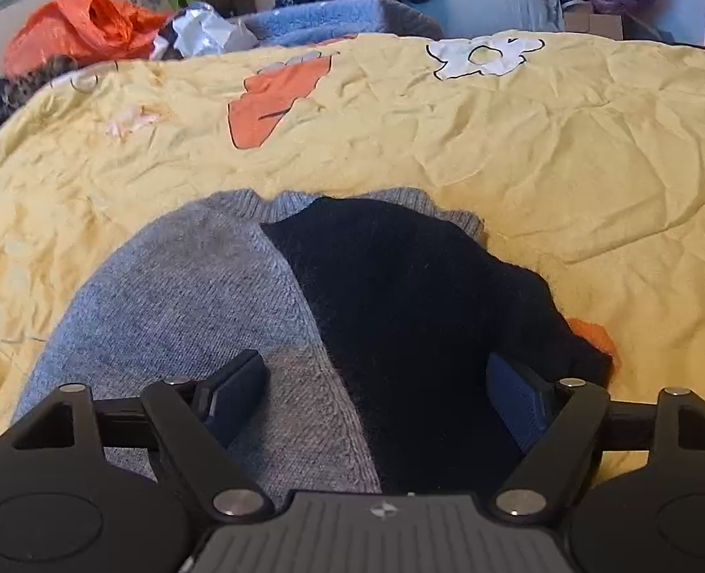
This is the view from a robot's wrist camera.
### How far does the camera sit from the point at (501,527)?
53 millimetres.

### Of the point at (606,527) and the point at (608,303), which sits deeper in the scene?
The point at (608,303).

### Distance between the point at (277,265) and the point at (501,527) please
116 millimetres.

### At what distance from the camera does the point at (28,307) appear?
266 millimetres.

